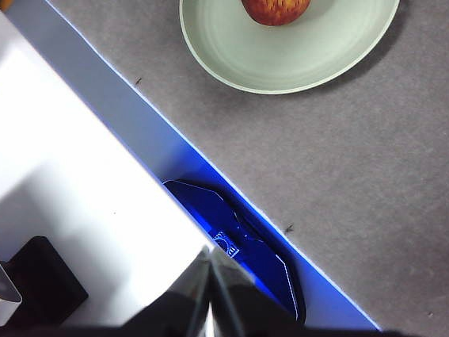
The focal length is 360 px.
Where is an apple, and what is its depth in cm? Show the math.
Position in the image: (267, 12)
Edges: (248, 13), (302, 13)
Size in pixels = 302 - 248 = 54 px
Real size ≈ 4.8 cm
Distance = focal length * real size / size in pixels = 360 * 4.8 / 54 = 32.0 cm
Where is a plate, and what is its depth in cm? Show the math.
Position in the image: (253, 57)
Edges: (188, 47), (373, 47)
Size in pixels = 373 - 188 = 185 px
Real size ≈ 16.6 cm
Distance = focal length * real size / size in pixels = 360 * 16.6 / 185 = 32.3 cm
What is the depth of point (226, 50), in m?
0.36
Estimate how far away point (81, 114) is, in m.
0.39
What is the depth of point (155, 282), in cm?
34.2
